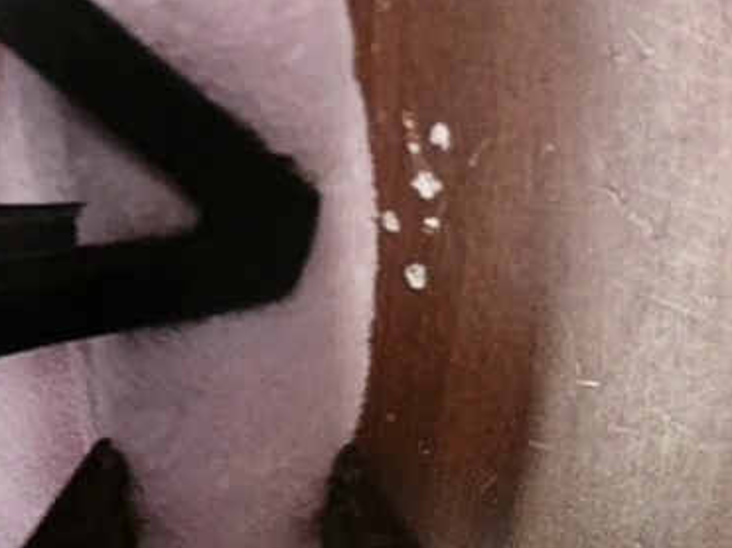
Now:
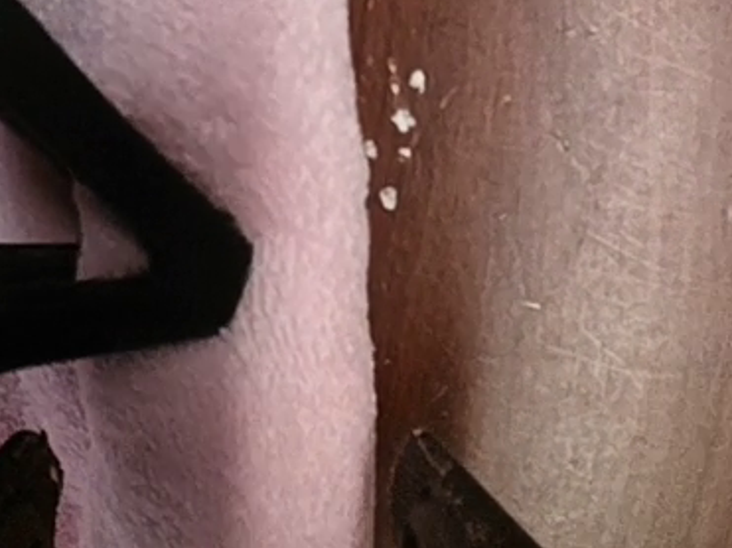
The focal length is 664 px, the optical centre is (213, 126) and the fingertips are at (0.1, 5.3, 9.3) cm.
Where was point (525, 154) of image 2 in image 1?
[574, 213]
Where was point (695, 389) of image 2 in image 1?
out of view
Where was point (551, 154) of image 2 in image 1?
[605, 210]
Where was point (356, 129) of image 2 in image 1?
[371, 191]
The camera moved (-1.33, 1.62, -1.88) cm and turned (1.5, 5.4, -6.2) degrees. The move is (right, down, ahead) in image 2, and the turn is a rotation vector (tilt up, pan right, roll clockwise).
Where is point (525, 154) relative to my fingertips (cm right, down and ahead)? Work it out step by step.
Same point in image 1: (574, 213)
Lens distortion: noticeable, but triangulation still works here
Without the rotation = (574, 213) rotated by (-1.5, -5.4, 6.2) degrees = (486, 260)
Shift in y = 260 - 154 = 106 px
Pixels from centre = 260 - 126 = 134 px
Depth = (focal length * move down - pixels from centre * move ahead) / shift = (664 * 1.62 - 134 * (-1.88)) / 106 = (1075.68 - (-251.92)) / 106 = 1327.6 / 106 = 12.5 cm
Right of the camera ~ 6.3 cm
Down from the camera ~ 0.6 cm
From the fingertips = (right, down, depth) - fingertips = (6.3, 0.6, 12.5) - (0.1, 5.3, 9.3) = (6.2, -4.7, 3.2) cm
Between the fingers? no
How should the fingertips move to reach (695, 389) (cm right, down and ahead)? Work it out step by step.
Same point in image 1: out of view, so can't triangulate
Depth by eye ~ 10.2 cm
Right of the camera ~ 9.7 cm
Down from the camera ~ 5.3 cm
From the fingertips = (right, down, depth) - fingertips = (9.7, 5.3, 10.2) - (0.1, 5.3, 9.3) = (9.6, 0.0, 0.9) cm
Between the fingers? no
